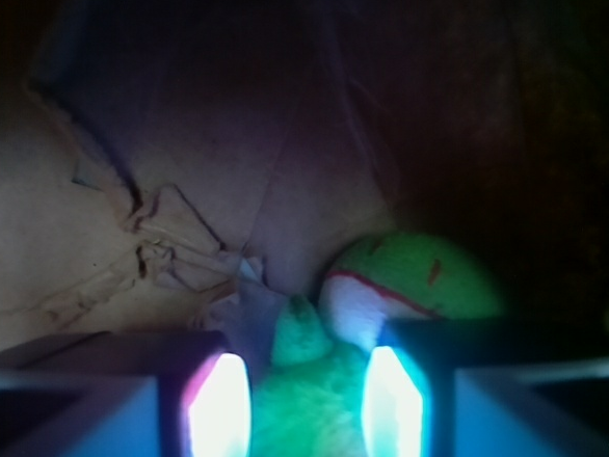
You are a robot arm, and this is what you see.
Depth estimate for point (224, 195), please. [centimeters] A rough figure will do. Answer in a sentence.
As far as I can tell, point (224, 195) is 8 cm from the camera.
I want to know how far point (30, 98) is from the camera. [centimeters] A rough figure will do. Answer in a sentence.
The z-distance from the camera to point (30, 98) is 7 cm.
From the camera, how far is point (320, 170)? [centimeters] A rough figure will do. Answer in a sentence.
From where the picture was taken, point (320, 170) is about 8 cm away.
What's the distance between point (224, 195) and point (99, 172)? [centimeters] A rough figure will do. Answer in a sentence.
The direct distance between point (224, 195) and point (99, 172) works out to 3 cm.
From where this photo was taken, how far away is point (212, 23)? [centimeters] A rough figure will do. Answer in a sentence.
The distance from the camera to point (212, 23) comes out to 7 cm.
